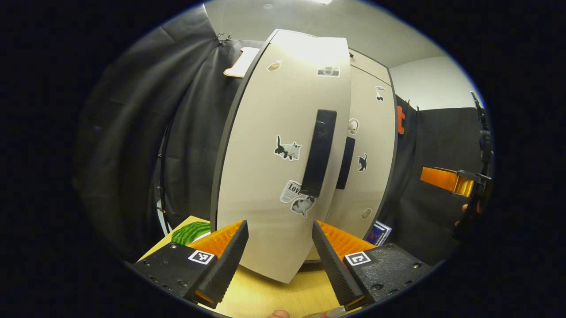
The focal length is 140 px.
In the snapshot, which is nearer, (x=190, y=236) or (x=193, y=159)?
(x=190, y=236)

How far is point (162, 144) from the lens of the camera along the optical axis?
0.501 meters

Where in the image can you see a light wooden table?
(265,296)

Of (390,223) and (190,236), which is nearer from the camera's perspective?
(190,236)

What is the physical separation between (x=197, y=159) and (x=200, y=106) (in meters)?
0.307

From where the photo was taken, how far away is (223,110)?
0.624m

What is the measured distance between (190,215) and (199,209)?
0.317 feet

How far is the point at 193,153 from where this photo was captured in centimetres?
61.0

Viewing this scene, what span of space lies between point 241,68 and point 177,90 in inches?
14.27

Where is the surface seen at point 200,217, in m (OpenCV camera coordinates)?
(-0.464, 0.364, 0.656)

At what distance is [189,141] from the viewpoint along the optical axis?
594mm

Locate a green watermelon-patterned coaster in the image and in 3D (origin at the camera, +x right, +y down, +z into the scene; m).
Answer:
[191,232], at (-0.341, 0.304, 0.386)

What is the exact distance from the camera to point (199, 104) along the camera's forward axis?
583mm

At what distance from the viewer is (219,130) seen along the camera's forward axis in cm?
63.3

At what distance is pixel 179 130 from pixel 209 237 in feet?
2.245

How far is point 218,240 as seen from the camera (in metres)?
0.092

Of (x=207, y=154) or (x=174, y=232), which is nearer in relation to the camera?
(x=174, y=232)

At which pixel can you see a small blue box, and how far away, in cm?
[377, 232], 36.0 cm

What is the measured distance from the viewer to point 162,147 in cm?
50.5

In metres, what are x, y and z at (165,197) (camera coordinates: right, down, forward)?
(-0.633, 0.225, 0.548)
